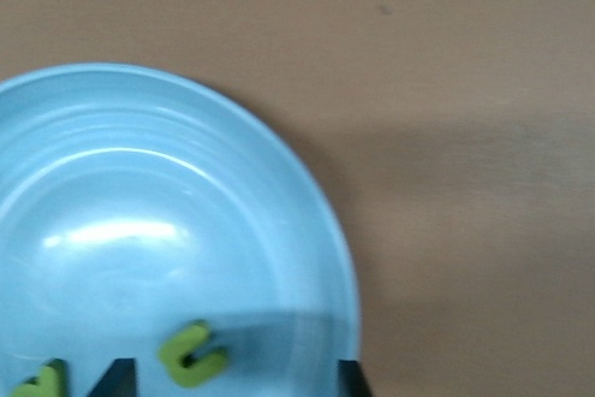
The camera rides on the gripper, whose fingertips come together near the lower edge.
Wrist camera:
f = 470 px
Work out how much the end effector should move sideways and vertically to point at the blue plate near (21, 166). (Unit: millimeters) Count left and up as positive.
+94, +81

What's the approach distance from the fingertips to the blue plate near (21, 166)? (Unit: millimeters)
41

